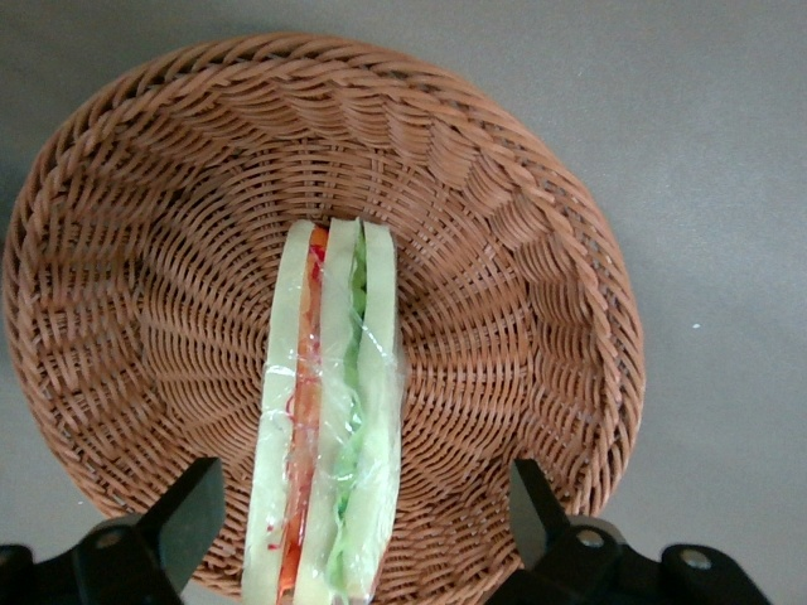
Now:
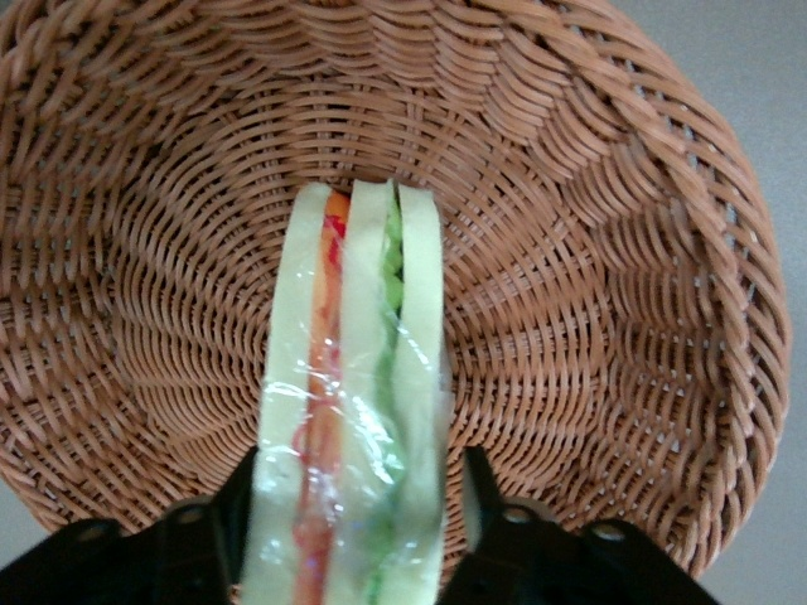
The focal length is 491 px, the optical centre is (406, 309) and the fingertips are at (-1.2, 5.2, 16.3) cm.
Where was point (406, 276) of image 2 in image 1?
[368, 289]
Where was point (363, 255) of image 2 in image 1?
[337, 273]
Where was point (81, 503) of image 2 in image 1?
[115, 476]
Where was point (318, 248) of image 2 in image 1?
[304, 269]
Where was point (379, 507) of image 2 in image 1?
[346, 450]
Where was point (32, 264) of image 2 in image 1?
[82, 282]
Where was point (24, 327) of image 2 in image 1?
[74, 332]
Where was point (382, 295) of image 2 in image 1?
[350, 302]
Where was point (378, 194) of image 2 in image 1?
[349, 229]
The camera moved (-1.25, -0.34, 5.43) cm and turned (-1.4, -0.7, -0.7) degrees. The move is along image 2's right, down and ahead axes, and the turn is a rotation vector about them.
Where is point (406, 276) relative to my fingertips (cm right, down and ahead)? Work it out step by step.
Same point in image 1: (368, 289)
Lens distortion: small
Without the rotation = (368, 289) rotated by (1.4, 0.7, 0.7) degrees = (374, 277)
Parallax in x = 374 - 406 = -32 px
Pixels from centre = 374 - 406 = -32 px
Depth = (focal length · move right - pixels from centre · move ahead) / parallax = (491 · (-1.25) - (-32) · 5.43) / (-32) = (-613.75 - (-173.76)) / (-32) = -439.99 / (-32) = 13.7 cm
Right of the camera = (x - centre x) · depth / focal length = (406 - 406) · 13.7 / 491 = 0.0 cm
Down from the camera = (y - centre y) · depth / focal length = (276 - 309) · 13.7 / 491 = -0.9 cm
Offset = (right, down, depth) - fingertips = (0.0, -0.9, 13.7) - (-1.2, 5.2, 16.3) = (1.2, -6.1, -2.6) cm
Between the fingers? no
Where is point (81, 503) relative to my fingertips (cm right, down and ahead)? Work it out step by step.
Same point in image 1: (115, 476)
Lens distortion: small
Without the rotation = (115, 476) rotated by (1.4, 0.7, 0.7) degrees = (123, 458)
Parallax in y = 458 - 503 = -45 px
Pixels from centre = 458 - 309 = 149 px
Depth = (focal length · move down - pixels from centre · move ahead) / parallax = (491 · (-0.34) - 149 · 5.43) / (-45) = (-166.94 - 809.07) / (-45) = -976.01 / (-45) = 21.7 cm
Right of the camera ≈ -14.5 cm
Down from the camera ≈ 8.7 cm
Offset = (right, down, depth) - fingertips = (-14.5, 8.7, 21.7) - (-1.2, 5.2, 16.3) = (-13.3, 3.5, 5.4) cm
Between the fingers? no
